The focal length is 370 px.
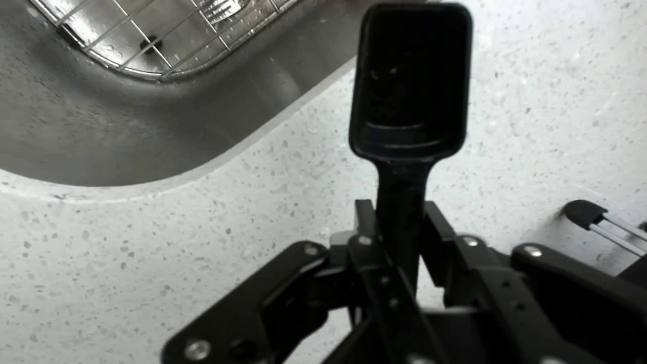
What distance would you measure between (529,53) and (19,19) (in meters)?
0.380

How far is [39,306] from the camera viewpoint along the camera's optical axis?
0.605 ft

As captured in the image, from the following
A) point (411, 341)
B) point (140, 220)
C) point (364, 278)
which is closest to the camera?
point (411, 341)

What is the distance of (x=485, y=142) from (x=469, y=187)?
3.0 centimetres

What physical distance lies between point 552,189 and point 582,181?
2.7 cm

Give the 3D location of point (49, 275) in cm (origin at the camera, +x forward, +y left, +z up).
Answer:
(18.0, 13.4, -4.5)

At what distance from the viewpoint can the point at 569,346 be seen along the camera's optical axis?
0.074 meters

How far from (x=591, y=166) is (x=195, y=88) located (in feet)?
1.120

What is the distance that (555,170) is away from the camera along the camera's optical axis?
255mm

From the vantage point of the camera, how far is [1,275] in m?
0.174

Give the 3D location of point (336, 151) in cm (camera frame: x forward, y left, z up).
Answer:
(20.1, -0.6, 1.7)

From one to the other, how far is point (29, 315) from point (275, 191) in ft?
0.446

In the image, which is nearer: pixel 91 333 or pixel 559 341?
pixel 559 341

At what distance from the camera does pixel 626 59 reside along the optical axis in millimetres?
237

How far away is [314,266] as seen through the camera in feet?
0.367

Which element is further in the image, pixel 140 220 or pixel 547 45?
pixel 547 45

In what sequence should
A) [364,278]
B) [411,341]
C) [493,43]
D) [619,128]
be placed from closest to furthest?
[411,341] → [364,278] → [493,43] → [619,128]

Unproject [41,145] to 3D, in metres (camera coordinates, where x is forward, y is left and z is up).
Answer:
(0.212, 0.163, 0.022)

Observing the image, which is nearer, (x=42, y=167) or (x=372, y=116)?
(x=372, y=116)

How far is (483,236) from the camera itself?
259 mm

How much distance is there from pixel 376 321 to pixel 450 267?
2.02 inches

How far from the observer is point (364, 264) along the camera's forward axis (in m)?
0.106

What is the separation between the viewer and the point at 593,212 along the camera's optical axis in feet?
0.841
